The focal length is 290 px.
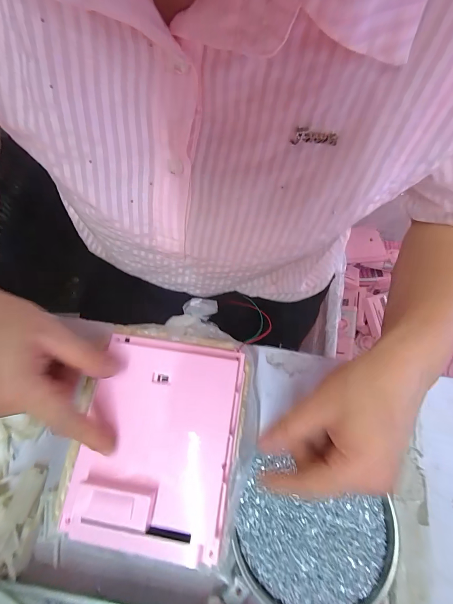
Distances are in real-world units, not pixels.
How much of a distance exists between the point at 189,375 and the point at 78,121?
0.202m

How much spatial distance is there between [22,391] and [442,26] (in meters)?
0.305

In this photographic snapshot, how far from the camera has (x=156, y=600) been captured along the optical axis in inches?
9.64

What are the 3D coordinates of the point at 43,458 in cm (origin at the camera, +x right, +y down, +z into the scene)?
(-18.1, 15.5, 28.5)

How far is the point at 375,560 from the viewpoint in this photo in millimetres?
236

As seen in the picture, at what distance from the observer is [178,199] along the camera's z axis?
217 millimetres

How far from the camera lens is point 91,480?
0.714 feet

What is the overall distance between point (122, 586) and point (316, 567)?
0.166 m

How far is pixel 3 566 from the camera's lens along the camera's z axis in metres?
0.236

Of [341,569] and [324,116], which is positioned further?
[341,569]

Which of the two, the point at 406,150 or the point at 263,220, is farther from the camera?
the point at 263,220

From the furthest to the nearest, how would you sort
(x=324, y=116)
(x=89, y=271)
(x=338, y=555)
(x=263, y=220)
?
(x=89, y=271) → (x=338, y=555) → (x=263, y=220) → (x=324, y=116)

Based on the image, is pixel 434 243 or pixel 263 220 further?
pixel 434 243

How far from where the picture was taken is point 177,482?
0.225m

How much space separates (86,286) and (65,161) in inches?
8.68

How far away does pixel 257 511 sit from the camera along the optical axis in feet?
0.827

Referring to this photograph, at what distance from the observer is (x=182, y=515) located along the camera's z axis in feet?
0.708

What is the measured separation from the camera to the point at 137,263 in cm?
30.1

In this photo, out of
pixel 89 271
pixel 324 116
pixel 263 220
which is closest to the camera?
pixel 324 116

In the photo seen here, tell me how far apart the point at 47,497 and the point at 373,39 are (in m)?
0.403

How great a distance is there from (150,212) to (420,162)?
0.606 ft

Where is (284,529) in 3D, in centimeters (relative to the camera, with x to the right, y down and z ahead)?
(5.0, 19.7, 24.9)

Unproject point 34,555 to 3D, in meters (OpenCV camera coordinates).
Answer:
(-0.168, 0.222, 0.252)
